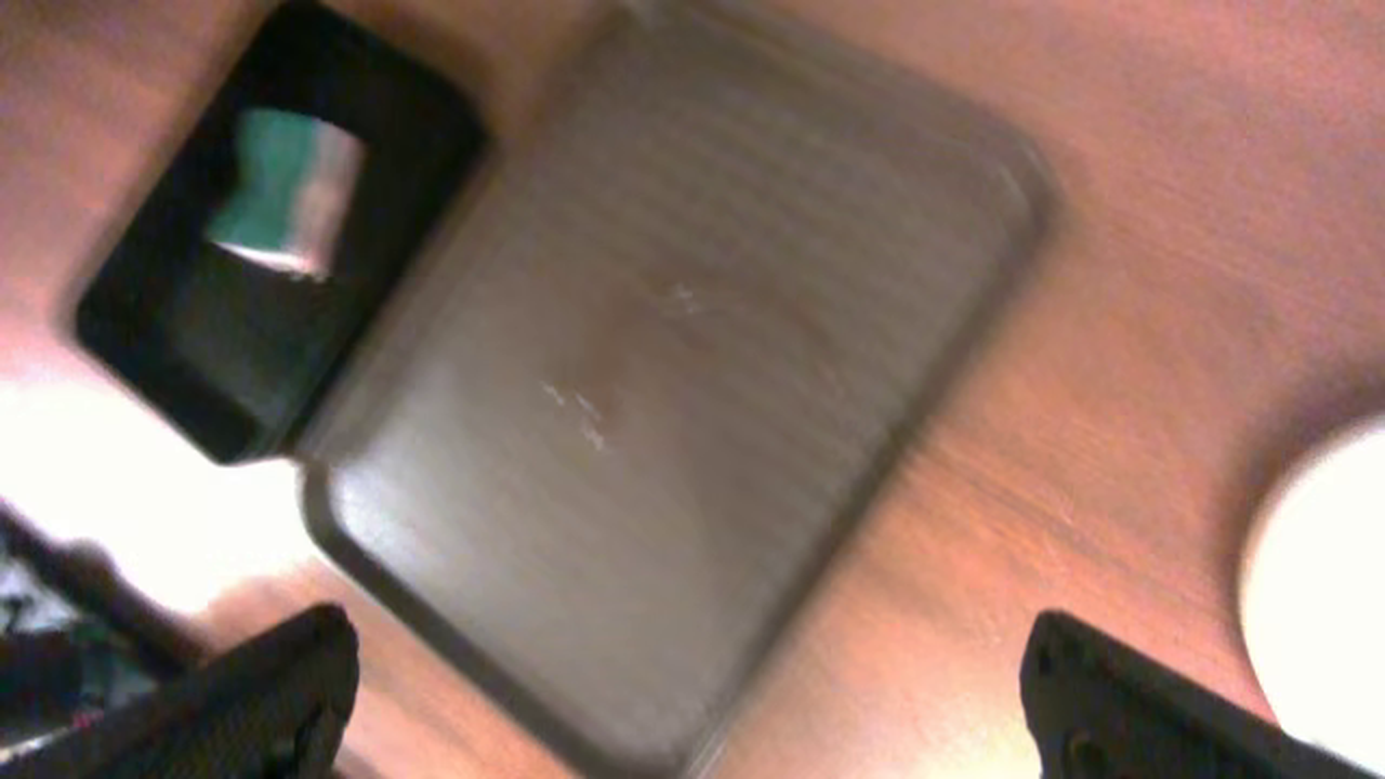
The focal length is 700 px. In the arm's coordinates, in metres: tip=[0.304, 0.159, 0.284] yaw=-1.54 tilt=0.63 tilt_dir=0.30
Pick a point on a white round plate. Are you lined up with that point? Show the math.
White round plate: at (1323, 568)
Going straight down, the gripper lands at: (794, 542)
Offset right in the picture ≈ 0.244 m
Offset up in the picture ≈ -0.010 m
Picture right, in the arm's axes = (cos(yaw), sin(yaw)) = (cos(-1.54), sin(-1.54)) = (0.031, -1.000)
Picture up, in the arm's axes = (-sin(yaw), cos(yaw)) = (1.000, 0.031)
Move = offset right × picture right + offset up × picture up = 0.244 × (0.031, -1.000) + (-0.010) × (1.000, 0.031) = (-0.002, -0.244) m
Goal = tip + move = (0.304, 0.159) + (-0.002, -0.244) = (0.302, -0.085) m
Distance to move = √((-0.002)² + (-0.244)²) = 0.244 m
Lined up (within 0.02 m)? 0.244 ≥ 0.02, so no
